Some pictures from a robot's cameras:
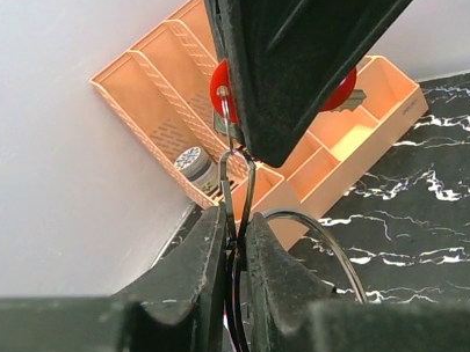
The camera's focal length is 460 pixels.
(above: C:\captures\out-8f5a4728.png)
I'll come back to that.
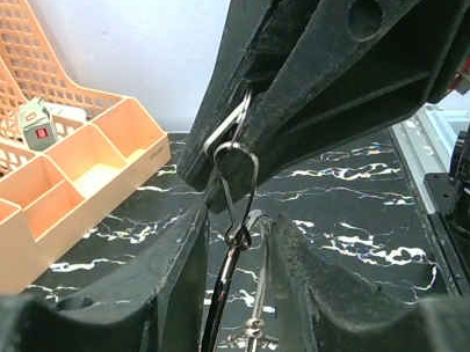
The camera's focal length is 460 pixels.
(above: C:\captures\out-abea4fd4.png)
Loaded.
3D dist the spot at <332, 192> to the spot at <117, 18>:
0.41 m
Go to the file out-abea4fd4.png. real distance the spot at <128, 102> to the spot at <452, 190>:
0.45 m
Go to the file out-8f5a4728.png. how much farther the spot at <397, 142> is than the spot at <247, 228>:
0.51 m
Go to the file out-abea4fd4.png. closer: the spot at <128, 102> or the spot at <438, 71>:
The spot at <438, 71>
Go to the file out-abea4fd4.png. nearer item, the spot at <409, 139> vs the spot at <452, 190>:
The spot at <452, 190>
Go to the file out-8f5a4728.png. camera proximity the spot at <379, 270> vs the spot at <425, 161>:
The spot at <379, 270>
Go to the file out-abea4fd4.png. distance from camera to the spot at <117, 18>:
0.68 m
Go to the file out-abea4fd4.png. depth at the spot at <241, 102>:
0.13 m
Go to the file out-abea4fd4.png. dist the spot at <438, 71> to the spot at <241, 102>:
0.06 m
